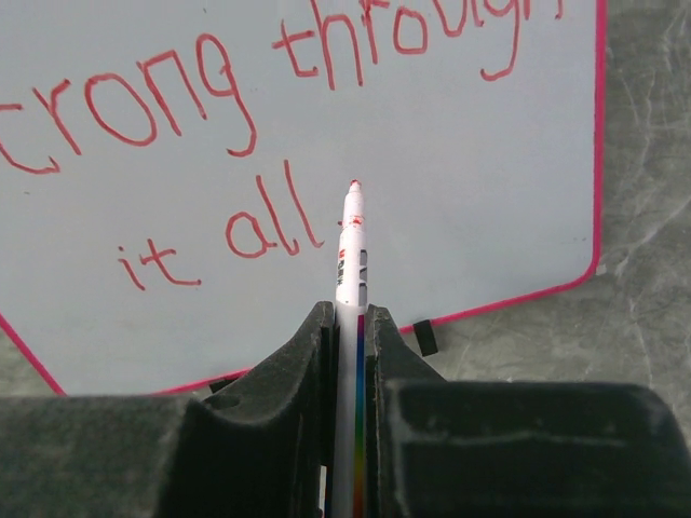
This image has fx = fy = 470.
So which is further, the spot at column 609, row 435 or the spot at column 95, row 206? Tell me briefly. -> The spot at column 95, row 206, I'd say.
So which is further, the spot at column 415, row 94 or the spot at column 638, row 206? Tell me briefly. -> The spot at column 638, row 206, I'd say.
So which is further, the spot at column 641, row 243 or the spot at column 443, row 130? Tell me briefly. -> The spot at column 641, row 243, I'd say.
Give me the range from the camera to the spot at column 520, row 46. Tell me briefly. -> The spot at column 520, row 46 sits about 261 millimeters away.
What distance separates the spot at column 95, row 206 from the spot at column 415, row 94? Tell me briefly. -> Estimated: 203 millimeters.
